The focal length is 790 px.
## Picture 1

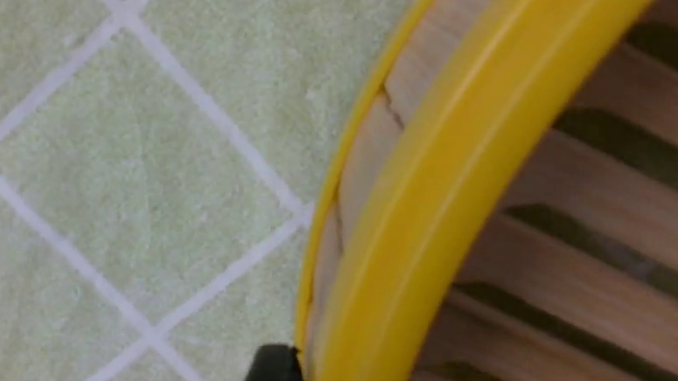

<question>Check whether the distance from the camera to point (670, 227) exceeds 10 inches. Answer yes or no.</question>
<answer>No</answer>
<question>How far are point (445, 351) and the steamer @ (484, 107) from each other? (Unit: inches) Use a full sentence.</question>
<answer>The straight-line distance between point (445, 351) and the steamer @ (484, 107) is 2.8 inches.</answer>
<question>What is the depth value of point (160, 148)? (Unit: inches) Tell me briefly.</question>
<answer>The scene depth at point (160, 148) is 5.6 inches.</answer>
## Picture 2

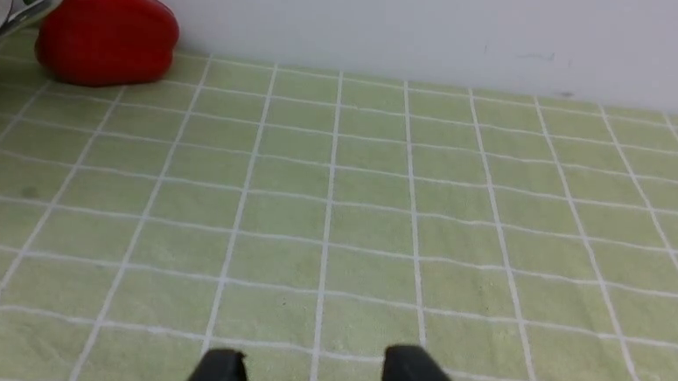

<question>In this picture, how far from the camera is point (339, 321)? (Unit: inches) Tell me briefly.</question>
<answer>The range from the camera to point (339, 321) is 14.3 inches.</answer>
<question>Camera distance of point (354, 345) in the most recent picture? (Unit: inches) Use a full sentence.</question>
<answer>From where the picture was taken, point (354, 345) in the most recent picture is about 13.8 inches away.</answer>
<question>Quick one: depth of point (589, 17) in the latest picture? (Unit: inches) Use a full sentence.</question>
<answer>Point (589, 17) in the latest picture lies at roughly 22.3 inches from the camera.</answer>
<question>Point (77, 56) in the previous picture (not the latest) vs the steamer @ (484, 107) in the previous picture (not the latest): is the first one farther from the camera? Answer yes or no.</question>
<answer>Yes</answer>
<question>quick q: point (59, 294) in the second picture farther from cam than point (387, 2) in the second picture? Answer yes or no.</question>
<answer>No</answer>
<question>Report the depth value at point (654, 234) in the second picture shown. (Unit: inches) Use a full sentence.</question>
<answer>The distance between the lens and point (654, 234) in the second picture shown is 18.1 inches.</answer>
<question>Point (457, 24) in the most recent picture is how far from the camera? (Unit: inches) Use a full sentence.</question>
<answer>Point (457, 24) in the most recent picture sits 22.6 inches from the camera.</answer>
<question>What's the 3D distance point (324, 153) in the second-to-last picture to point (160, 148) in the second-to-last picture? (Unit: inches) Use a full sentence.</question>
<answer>From point (324, 153) in the second-to-last picture to point (160, 148) in the second-to-last picture it is 1.2 inches.</answer>
